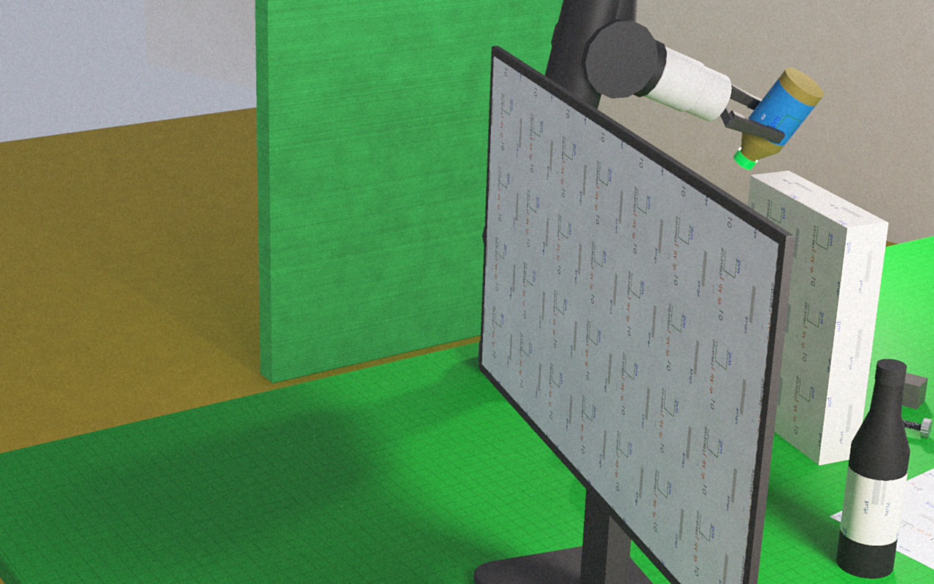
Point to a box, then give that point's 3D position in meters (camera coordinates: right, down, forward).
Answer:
(824,312), at (0.411, 0.023, 1.969)

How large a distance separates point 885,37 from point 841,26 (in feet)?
0.482

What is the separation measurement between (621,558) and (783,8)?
4.048m

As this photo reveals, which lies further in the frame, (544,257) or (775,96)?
(775,96)

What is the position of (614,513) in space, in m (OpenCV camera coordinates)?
(0.137, 0.207, 1.601)

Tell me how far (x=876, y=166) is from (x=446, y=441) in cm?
365.8

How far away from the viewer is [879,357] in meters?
2.319

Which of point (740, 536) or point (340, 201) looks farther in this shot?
point (340, 201)

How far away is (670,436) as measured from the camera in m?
1.470

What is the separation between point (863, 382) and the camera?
1.999 meters

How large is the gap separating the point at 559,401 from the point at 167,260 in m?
3.551

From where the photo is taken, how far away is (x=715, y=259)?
136.2 centimetres

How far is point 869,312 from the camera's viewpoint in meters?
1.965

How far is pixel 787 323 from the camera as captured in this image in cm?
204.1

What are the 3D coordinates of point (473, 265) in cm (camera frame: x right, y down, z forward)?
(1.8, -7.1, 455.4)

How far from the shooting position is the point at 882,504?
1752mm

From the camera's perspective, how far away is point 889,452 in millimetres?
1733

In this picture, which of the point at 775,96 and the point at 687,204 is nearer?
the point at 687,204
